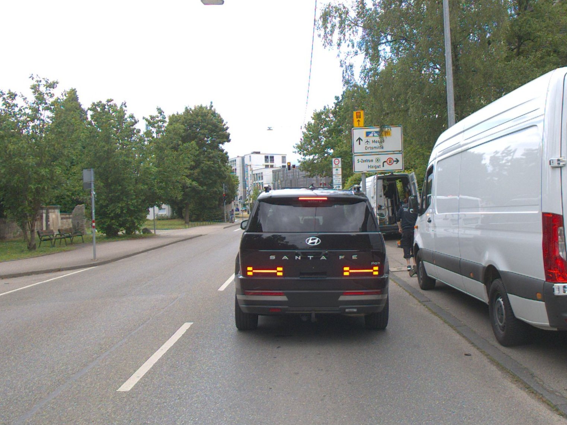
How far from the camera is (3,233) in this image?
3480 centimetres

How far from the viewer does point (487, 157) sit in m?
6.75

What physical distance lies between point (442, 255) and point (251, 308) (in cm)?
360

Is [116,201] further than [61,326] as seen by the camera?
Yes

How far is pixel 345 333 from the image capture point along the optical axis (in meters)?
6.94

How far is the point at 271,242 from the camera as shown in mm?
6768

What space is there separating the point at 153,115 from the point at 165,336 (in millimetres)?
30789

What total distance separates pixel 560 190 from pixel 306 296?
9.45 feet

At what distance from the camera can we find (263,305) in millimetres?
6732

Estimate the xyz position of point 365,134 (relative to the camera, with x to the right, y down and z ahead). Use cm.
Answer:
(326, -300, 2394)

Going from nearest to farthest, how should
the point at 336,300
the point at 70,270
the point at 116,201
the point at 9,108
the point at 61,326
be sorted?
the point at 336,300
the point at 61,326
the point at 70,270
the point at 9,108
the point at 116,201

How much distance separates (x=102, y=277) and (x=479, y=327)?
10699 mm

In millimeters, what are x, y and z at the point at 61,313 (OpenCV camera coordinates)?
(-3426, 1493, 9532)

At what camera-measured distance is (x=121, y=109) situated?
36.7 meters

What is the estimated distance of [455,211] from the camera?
818 cm

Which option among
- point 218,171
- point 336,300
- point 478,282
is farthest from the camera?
point 218,171

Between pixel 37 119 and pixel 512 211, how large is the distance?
68.2ft

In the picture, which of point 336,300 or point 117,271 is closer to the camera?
point 336,300

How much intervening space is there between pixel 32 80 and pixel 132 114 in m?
14.0

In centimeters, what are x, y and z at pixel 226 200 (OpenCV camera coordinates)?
(-658, -134, 6974)

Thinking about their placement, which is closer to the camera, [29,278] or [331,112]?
[29,278]

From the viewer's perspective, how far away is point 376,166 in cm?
2388

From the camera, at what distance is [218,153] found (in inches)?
2367
